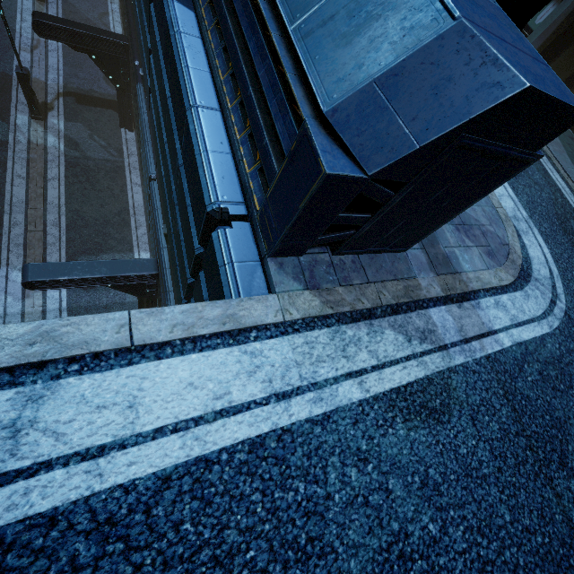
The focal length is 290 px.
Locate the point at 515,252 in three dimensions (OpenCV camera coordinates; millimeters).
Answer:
(4008, -606, 5039)

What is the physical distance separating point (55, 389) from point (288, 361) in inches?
65.0

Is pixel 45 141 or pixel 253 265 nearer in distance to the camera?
pixel 253 265

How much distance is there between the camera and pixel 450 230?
4.52 meters

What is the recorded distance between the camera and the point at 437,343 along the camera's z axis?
3369 millimetres

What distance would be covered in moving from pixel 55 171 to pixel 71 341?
694 inches

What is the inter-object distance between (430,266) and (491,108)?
7.90 ft

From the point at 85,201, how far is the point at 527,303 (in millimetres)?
18031

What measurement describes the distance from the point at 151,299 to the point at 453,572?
37.8ft

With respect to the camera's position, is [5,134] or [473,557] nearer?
[473,557]

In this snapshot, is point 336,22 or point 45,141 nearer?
point 336,22

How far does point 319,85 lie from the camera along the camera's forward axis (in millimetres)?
2104

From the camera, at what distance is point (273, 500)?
6.73 ft

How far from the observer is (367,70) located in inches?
76.4

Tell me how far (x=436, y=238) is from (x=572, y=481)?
3.31 meters

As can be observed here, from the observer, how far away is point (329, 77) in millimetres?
2074

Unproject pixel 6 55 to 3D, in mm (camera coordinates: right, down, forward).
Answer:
(-15930, -13177, 16312)

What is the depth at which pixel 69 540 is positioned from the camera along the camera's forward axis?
1.59 meters

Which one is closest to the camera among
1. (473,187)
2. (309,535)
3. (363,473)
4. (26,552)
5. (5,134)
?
(26,552)

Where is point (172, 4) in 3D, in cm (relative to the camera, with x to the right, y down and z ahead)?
(-171, -422, 430)

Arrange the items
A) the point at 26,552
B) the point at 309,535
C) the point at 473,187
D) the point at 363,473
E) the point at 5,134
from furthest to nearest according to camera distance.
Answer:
the point at 5,134 → the point at 473,187 → the point at 363,473 → the point at 309,535 → the point at 26,552

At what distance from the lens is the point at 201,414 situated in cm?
209

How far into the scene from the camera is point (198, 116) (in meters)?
3.56
